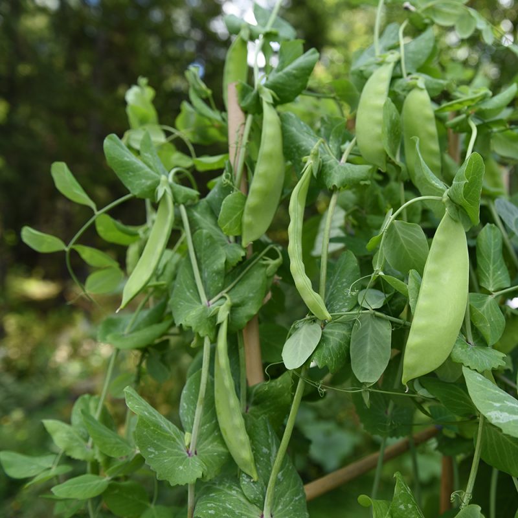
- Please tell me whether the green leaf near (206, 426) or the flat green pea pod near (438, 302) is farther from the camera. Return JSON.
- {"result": "green leaf"}
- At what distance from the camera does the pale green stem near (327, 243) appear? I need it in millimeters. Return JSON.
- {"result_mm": 410}
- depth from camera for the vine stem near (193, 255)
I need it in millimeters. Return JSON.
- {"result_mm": 444}
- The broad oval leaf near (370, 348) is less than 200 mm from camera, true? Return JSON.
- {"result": false}
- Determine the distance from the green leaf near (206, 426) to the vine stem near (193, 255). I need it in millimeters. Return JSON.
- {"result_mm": 100}
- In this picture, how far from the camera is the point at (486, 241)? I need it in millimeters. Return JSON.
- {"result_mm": 420}
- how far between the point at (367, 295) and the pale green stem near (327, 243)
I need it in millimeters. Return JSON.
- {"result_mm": 36}
